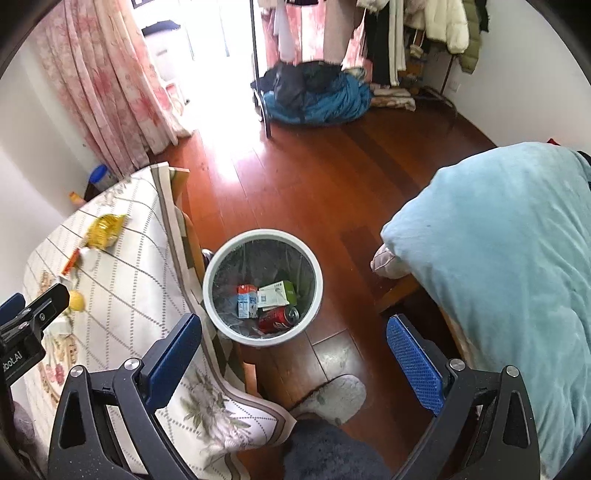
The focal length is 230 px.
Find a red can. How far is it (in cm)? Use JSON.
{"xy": [277, 318], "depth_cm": 56.8}
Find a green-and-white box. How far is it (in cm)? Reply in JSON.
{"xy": [276, 292], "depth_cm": 60.1}
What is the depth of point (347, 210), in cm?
84.8
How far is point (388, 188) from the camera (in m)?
0.893
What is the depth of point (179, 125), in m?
1.069
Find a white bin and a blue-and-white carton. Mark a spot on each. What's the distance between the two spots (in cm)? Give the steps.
White bin: pixel (313, 266), depth ≈ 46.0 cm
Blue-and-white carton: pixel (246, 302), depth ≈ 56.4 cm
Offset in the image plane ≈ 18.9 cm
Depth offset = 56.4 - 46.0 = 10.4 cm
Total distance = sqrt(offset in the image plane^2 + depth offset^2) = sqrt(18.9^2 + 10.4^2) = 21.6 cm
